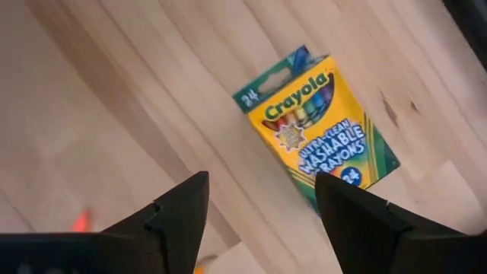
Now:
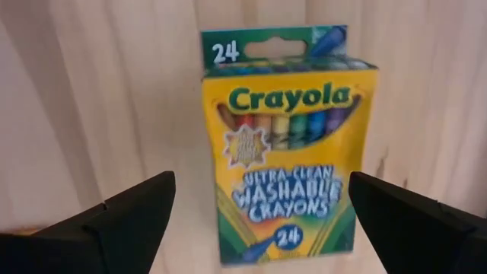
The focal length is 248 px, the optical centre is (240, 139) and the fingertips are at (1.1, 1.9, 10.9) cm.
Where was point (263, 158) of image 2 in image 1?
[303, 137]
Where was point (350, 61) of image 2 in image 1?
[316, 60]
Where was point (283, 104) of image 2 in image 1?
[294, 102]
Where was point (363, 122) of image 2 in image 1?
[344, 85]
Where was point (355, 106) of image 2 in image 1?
[333, 79]
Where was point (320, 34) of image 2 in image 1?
[293, 58]
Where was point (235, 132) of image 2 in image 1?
[279, 131]
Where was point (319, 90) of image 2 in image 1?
[307, 83]
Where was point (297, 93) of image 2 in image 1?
[297, 92]
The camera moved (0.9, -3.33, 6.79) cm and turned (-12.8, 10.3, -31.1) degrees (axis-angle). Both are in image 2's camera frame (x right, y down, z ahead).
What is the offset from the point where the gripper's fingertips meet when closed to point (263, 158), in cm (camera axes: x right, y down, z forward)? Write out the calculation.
Same point in image 1: (303, 137)
Lens distortion: small
With the camera's turn undone = (303, 137) rotated by (12.8, -10.3, 31.1) degrees = (266, 105)
Disparity in y = 105 - 158 = -53 px
Pixels from centre = 105 - 139 = -34 px
Depth = (focal length × move down - pixels from centre × move ahead) / disparity = (248 × (-3.33) - (-34) × 6.79) / (-53) = (-825.84 - (-230.86)) / (-53) = -594.98 / (-53) = 11.2 cm
Right of the camera = (x - centre x) × depth / focal length = (263 - 240) × 11.2 / 248 = 1.0 cm
Down from the camera = (y - centre y) × depth / focal length = (158 - 139) × 11.2 / 248 = 0.9 cm
Offset = (right, down, depth) - fingertips = (1.0, 0.9, 11.2) - (1.1, 1.9, 10.9) = (-0.1, -1.0, 0.3) cm
Between the fingers? maybe
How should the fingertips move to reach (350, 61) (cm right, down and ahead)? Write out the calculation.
Same point in image 1: (316, 60)
Lens distortion: small
With the camera's turn undone = (316, 60) rotated by (12.8, -10.3, 31.1) degrees = (320, 45)
Disparity in x = 320 - 350 = -30 px
Pixels from centre = 320 - 240 = 80 px
Depth = (focal length × move right - pixels from centre × move ahead) / disparity = (248 × 0.9 - 80 × 6.79) / (-30) = (223.2 - 543.2) / (-30) = -320 / (-30) = 10.7 cm
Right of the camera = (x - centre x) × depth / focal length = (350 - 240) × 10.7 / 248 = 4.7 cm
Down from the camera = (y - centre y) × depth / focal length = (61 - 139) × 10.7 / 248 = -3.4 cm
Offset = (right, down, depth) - fingertips = (4.7, -3.4, 10.7) - (1.1, 1.9, 10.9) = (3.6, -5.3, -0.2) cm
Between the fingers? no
